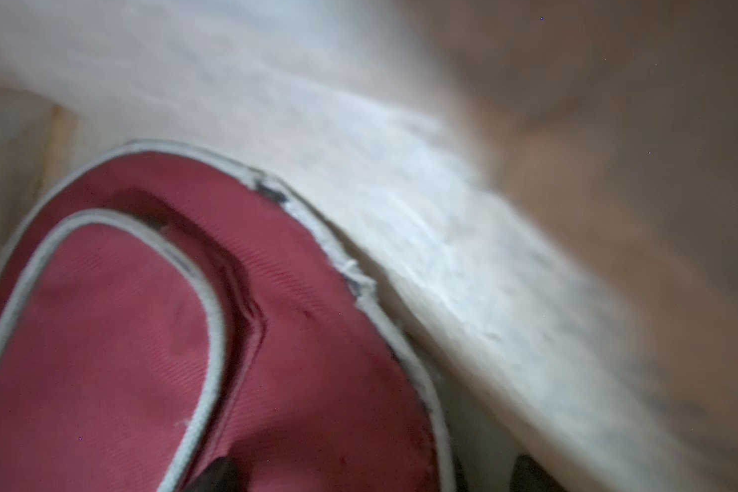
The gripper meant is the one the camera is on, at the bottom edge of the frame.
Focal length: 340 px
How far apart are the fingertips and the maroon paddle case @ [115, 372]? Measure in cm. Tell me briefly.
Looks like 8.3 cm.
